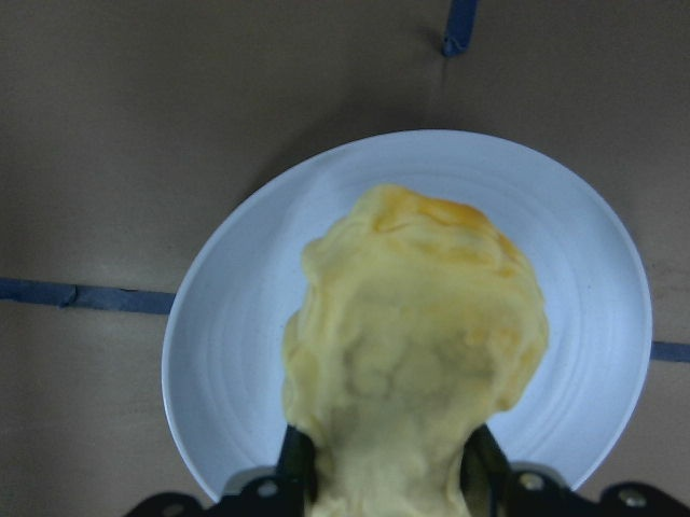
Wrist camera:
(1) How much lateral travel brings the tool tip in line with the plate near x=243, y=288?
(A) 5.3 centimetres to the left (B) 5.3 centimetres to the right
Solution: A
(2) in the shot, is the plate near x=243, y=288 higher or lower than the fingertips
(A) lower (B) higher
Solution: B
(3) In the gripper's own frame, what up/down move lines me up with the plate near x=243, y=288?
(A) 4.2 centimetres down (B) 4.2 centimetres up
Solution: B
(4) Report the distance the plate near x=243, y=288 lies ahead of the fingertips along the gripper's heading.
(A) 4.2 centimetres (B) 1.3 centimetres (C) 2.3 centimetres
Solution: A
